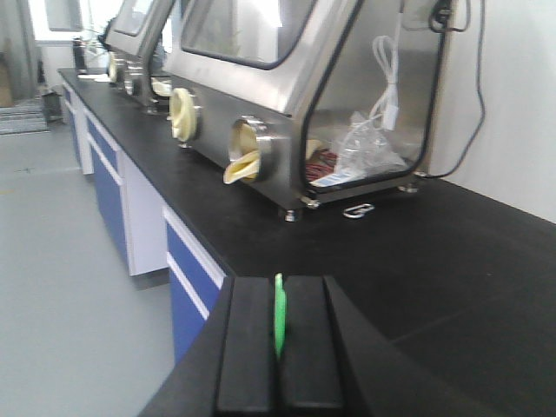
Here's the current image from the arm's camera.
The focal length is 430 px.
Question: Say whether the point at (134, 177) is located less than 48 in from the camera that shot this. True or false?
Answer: false

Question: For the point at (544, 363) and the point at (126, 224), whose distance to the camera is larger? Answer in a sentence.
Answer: I'd go with the point at (126, 224).

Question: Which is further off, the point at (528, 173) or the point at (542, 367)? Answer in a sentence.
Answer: The point at (528, 173) is more distant.

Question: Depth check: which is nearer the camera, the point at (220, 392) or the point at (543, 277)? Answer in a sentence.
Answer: The closer one is the point at (220, 392).

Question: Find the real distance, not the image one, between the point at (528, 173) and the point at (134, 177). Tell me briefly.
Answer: Just about 54.5 in.

